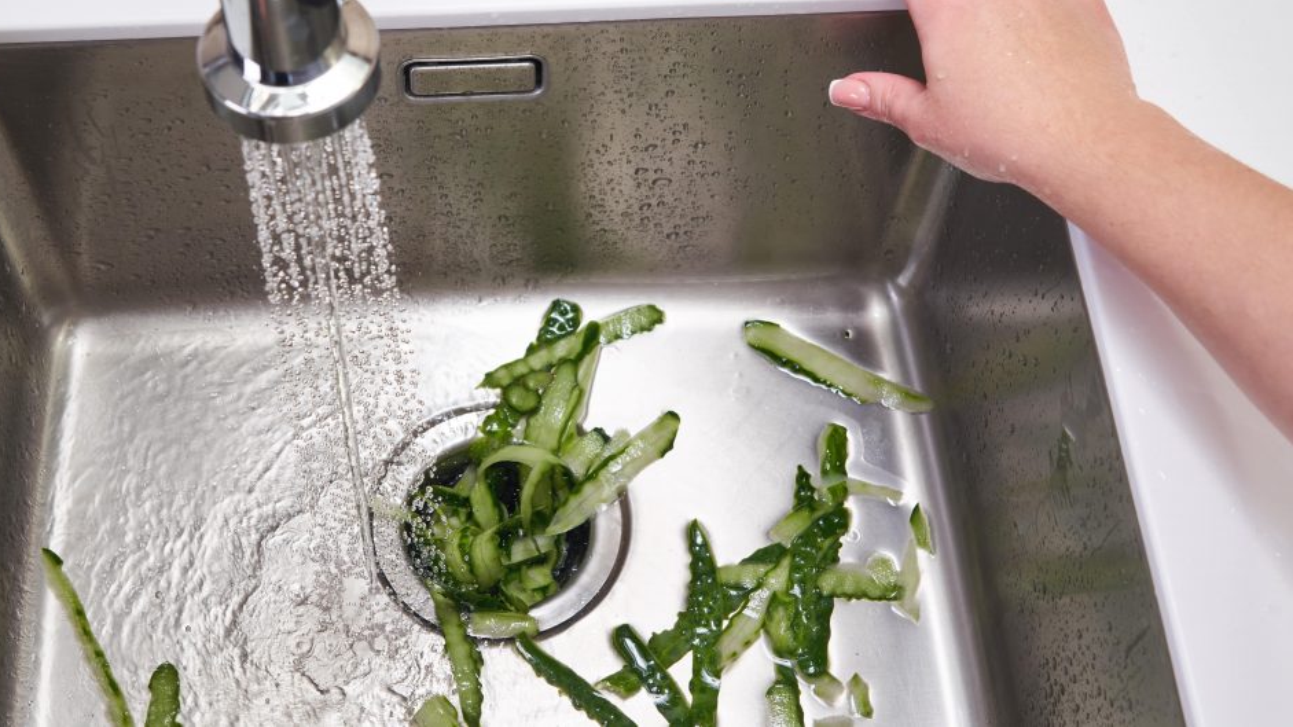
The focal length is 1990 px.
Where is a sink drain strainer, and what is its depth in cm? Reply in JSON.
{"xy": [440, 459], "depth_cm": 88.6}
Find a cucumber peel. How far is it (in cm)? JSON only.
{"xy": [830, 370], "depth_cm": 89.8}
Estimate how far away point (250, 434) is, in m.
0.883
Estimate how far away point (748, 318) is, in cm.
92.3
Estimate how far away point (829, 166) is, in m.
0.877
